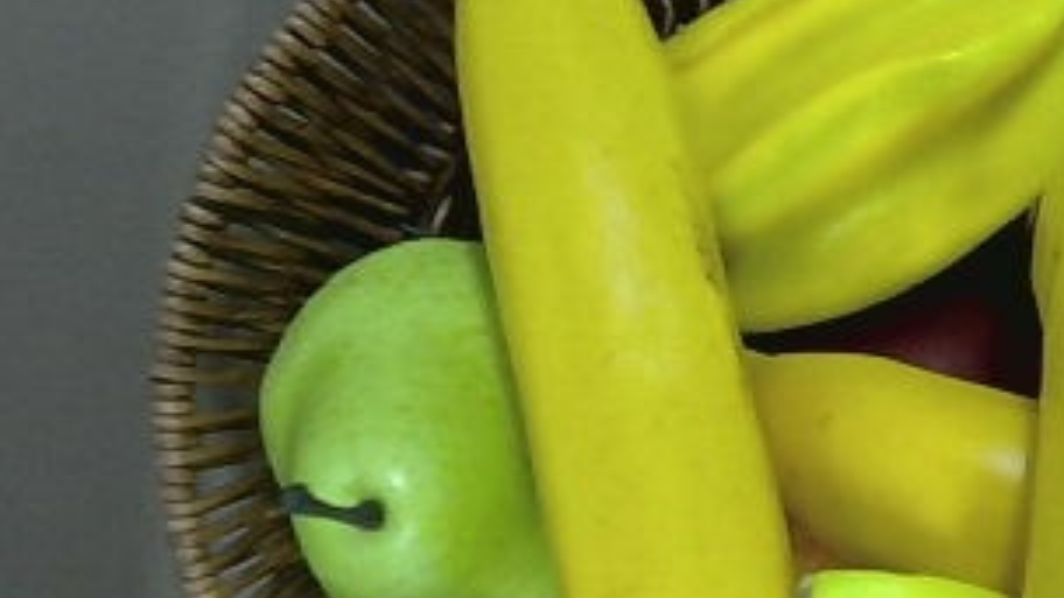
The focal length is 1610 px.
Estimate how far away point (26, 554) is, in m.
0.346
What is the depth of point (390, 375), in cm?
27.0
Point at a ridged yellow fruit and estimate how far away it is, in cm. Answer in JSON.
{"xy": [887, 99], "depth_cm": 28.1}
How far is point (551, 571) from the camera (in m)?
0.278
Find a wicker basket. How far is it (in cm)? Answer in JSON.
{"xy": [260, 312], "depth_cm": 32.2}
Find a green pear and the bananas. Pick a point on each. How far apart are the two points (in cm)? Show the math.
Green pear: at (400, 438), depth ≈ 26.0 cm
Bananas: at (621, 452), depth ≈ 24.9 cm
Offset in the image plane ≈ 3.5 cm
Depth offset = 26.0 − 24.9 = 1.1 cm
Distance = √(offset in the image plane² + depth offset²) = √(3.5² + 1.1²) = 3.7 cm
